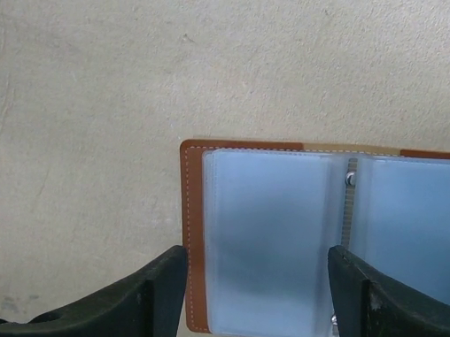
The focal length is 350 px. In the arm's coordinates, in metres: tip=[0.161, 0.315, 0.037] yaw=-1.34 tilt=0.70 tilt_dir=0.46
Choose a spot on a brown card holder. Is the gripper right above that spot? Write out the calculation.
Brown card holder: pixel (192, 150)
Spot straight below the gripper: (263, 244)
Gap right in the image ≈ -0.036 m
Gap up in the image ≈ 0.043 m
Image right, in the arm's axes = (cos(yaw), sin(yaw)) = (cos(-1.34), sin(-1.34)) = (0.229, -0.973)
Image up, in the arm's axes = (-sin(yaw), cos(yaw)) = (0.973, 0.229)
Move = gap right × image right + gap up × image up = -0.036 × (0.229, -0.973) + 0.043 × (0.973, 0.229) = (0.034, 0.045) m
Goal = tip + move = (0.161, 0.315) + (0.034, 0.045) = (0.195, 0.360) m
Length of the move = √(0.034² + 0.045²) = 0.056 m
Lined up (within 0.02 m)? 0.056 ≥ 0.02, so no
